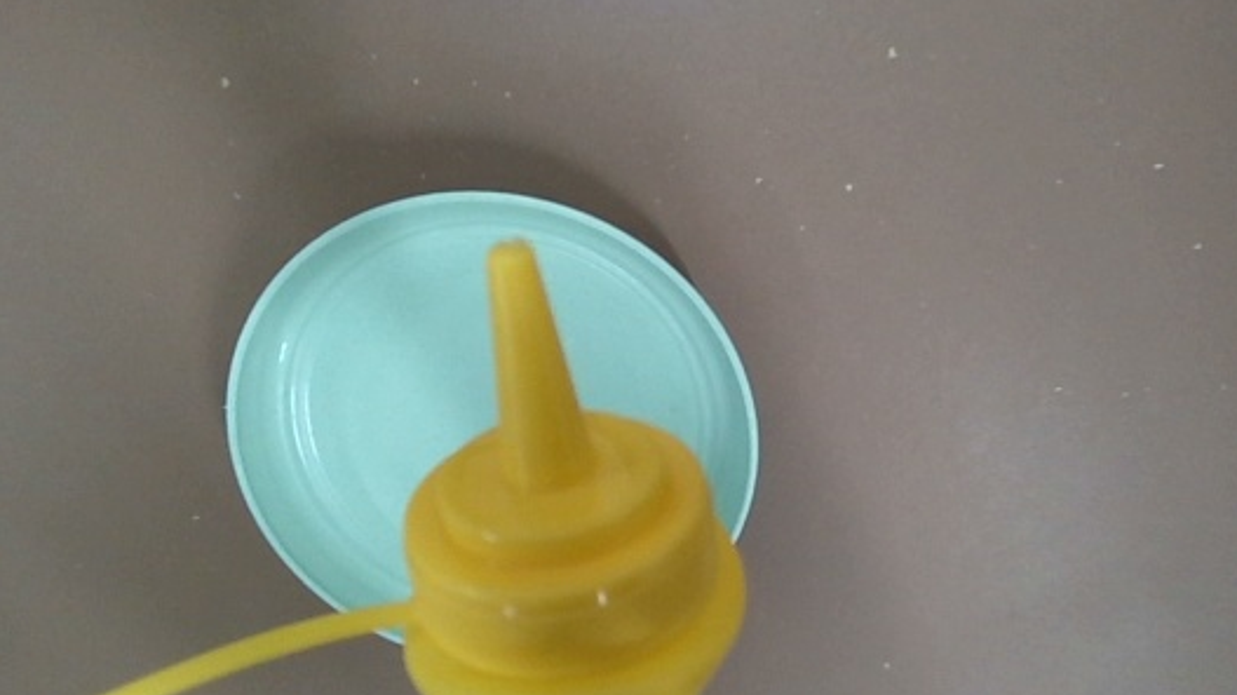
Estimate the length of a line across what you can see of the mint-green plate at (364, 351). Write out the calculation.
Actual size: about 19.1 cm
Opposite edges: (229, 433), (729, 335)
Apparent size = sqrt((729 - 229)^2 + (433 - 335)^2) = 510 px
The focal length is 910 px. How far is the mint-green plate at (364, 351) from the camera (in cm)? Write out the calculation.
Distance = focal length * actual size / apparent size = 910 * 19.1 / 510 = 34.1 cm
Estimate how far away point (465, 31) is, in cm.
30.3
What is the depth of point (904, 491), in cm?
38.4
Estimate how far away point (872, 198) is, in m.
0.330
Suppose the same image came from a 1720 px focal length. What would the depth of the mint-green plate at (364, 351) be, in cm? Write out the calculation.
Distance = focal length * actual size / apparent size = 1720 * 19.1 / 510 = 64.4 cm
